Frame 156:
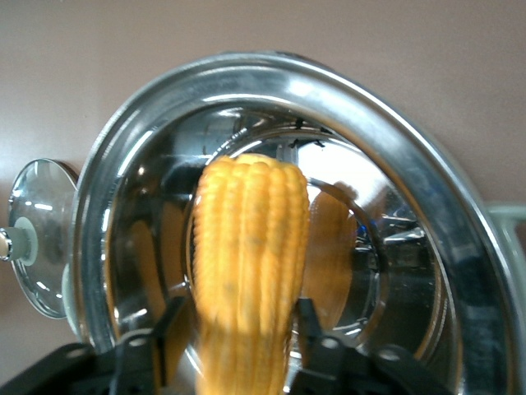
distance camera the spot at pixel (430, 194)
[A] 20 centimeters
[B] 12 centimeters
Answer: [B]
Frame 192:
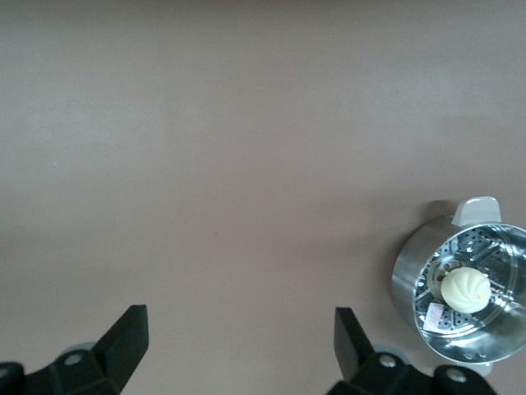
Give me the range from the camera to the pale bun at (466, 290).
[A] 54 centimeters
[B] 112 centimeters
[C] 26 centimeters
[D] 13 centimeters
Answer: [A]
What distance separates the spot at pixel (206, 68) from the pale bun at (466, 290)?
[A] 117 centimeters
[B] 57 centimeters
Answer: [B]
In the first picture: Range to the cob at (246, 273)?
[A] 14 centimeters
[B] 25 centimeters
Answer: [A]
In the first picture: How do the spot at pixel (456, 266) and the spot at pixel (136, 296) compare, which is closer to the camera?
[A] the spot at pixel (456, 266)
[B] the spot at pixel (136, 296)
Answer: [A]
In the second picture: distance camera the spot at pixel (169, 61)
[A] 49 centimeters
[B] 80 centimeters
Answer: [A]
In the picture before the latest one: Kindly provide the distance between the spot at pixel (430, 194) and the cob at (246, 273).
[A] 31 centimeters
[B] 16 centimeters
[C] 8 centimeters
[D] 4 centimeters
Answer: [C]
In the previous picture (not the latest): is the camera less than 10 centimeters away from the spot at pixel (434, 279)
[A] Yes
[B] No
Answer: [B]
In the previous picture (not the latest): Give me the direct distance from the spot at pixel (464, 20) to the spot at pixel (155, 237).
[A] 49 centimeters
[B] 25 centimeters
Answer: [B]
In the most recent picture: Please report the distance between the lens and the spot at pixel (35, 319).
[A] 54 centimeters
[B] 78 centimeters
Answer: [A]
